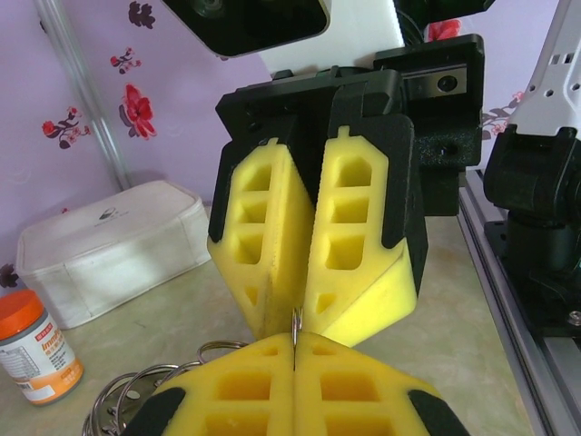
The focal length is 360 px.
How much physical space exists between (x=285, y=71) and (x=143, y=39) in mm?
698

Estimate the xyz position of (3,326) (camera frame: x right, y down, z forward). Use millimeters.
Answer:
(-257, 97, 316)

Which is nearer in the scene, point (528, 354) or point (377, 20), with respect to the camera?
point (377, 20)

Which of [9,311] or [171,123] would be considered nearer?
[9,311]

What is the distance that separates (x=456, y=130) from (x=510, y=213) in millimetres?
298

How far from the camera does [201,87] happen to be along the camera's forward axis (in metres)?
0.72

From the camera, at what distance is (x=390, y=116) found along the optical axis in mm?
106

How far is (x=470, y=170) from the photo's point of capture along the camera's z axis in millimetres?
666

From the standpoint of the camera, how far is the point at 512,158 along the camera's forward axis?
0.33 m

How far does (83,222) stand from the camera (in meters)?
0.56

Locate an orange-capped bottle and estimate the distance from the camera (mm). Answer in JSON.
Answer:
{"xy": [32, 350], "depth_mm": 331}

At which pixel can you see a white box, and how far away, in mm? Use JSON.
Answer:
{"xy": [109, 240], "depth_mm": 479}

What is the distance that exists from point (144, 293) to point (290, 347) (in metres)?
0.48

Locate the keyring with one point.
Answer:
(296, 321)

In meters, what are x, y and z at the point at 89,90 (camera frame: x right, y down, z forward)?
(-0.439, -0.277, 0.770)

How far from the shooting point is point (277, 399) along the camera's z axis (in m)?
0.06

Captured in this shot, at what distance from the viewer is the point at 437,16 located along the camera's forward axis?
0.20m

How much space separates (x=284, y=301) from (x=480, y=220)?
478 millimetres

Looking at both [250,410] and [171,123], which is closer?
[250,410]

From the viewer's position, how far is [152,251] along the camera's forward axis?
501 millimetres
